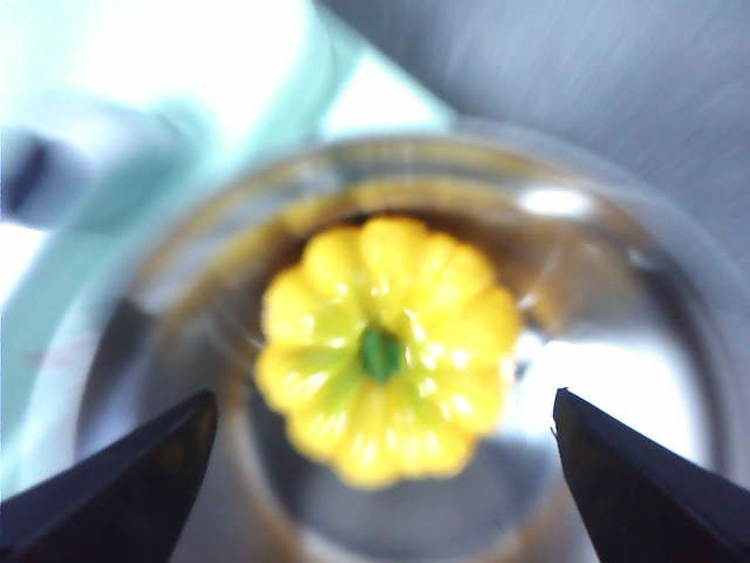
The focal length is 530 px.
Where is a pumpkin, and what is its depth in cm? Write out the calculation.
Location: (386, 345)
Endpoints: (265, 338), (514, 367)
Apparent size = sqrt((514 - 265)**2 + (367 - 338)**2) = 251 px
Physical size ~ 7.0 cm
Distance = focal length * physical size / apparent size = 530 * 7.0 / 251 = 14.8 cm
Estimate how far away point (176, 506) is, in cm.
10.3
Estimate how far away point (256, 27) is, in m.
0.154
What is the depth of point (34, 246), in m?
0.153
